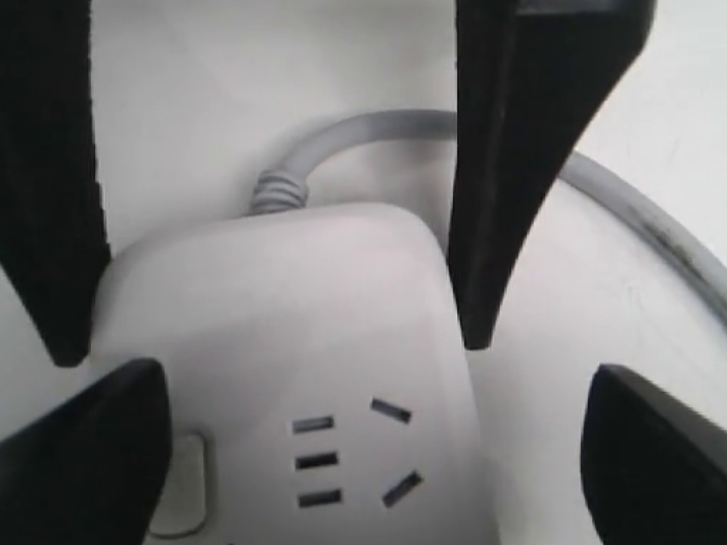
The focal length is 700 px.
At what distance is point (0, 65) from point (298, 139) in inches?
2.98

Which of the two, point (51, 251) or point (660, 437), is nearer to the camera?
point (660, 437)

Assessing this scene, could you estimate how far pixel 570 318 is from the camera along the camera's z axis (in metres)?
0.157

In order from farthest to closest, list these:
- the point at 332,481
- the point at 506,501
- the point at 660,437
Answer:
1. the point at 506,501
2. the point at 332,481
3. the point at 660,437

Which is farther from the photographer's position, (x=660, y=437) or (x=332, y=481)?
(x=332, y=481)

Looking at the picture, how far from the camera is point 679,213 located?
0.533ft

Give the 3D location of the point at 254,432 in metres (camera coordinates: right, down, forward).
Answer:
(-0.019, 0.028, 0.125)

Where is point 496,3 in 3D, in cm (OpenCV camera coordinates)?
(2.0, -4.1, 10.6)

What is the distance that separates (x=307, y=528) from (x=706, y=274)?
10.4 centimetres

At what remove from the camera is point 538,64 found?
0.344 ft

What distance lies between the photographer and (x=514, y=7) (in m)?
0.100

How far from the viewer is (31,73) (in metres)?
0.119

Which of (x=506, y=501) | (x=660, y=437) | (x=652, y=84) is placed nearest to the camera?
(x=660, y=437)

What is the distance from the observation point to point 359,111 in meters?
0.176

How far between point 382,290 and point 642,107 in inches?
3.43

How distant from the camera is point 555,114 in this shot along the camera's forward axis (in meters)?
0.109

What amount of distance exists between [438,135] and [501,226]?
0.182 feet

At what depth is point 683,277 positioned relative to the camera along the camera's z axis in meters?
0.158

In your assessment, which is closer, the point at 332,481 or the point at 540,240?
the point at 332,481

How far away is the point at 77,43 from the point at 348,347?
0.078 metres

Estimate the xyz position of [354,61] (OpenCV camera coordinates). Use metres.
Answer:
(-0.002, -0.055, 0.180)

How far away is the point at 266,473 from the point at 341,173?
0.077 metres

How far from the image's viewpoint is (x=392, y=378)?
0.126 meters
